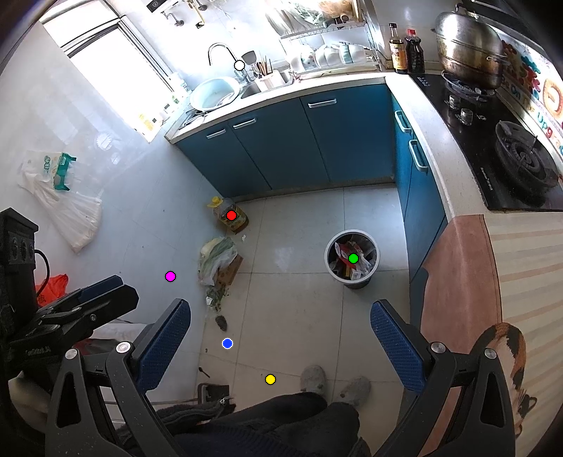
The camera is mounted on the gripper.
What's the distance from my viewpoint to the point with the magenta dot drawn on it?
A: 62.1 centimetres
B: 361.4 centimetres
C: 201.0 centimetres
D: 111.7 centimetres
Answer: D: 111.7 centimetres
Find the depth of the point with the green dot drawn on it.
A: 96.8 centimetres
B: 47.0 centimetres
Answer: A: 96.8 centimetres
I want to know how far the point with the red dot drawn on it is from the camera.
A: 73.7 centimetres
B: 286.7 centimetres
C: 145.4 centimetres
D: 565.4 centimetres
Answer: C: 145.4 centimetres
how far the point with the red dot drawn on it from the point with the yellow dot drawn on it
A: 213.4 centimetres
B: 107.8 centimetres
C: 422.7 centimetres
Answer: B: 107.8 centimetres
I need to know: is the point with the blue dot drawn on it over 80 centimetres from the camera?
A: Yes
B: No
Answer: A: Yes
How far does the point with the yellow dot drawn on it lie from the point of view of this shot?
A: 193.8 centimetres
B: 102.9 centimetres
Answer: B: 102.9 centimetres
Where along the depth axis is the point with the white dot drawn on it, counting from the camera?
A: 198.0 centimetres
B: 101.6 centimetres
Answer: B: 101.6 centimetres
